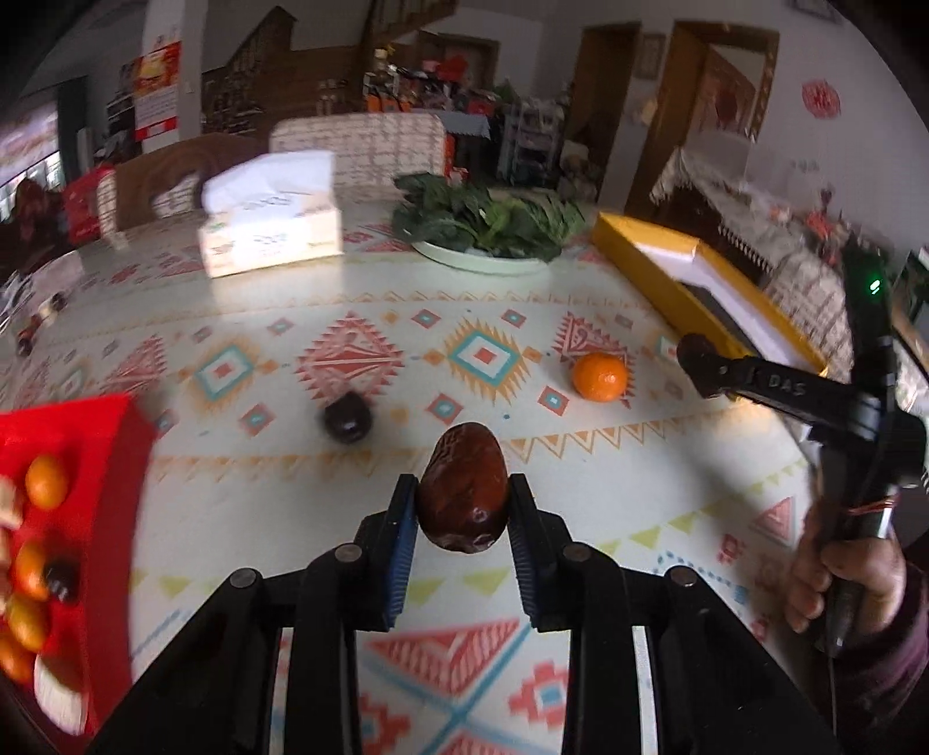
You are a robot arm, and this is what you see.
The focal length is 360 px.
- Estimate the brown fruit at (463, 488)'s real width, not how big it looks in the image. [inches]
- 1.1 inches
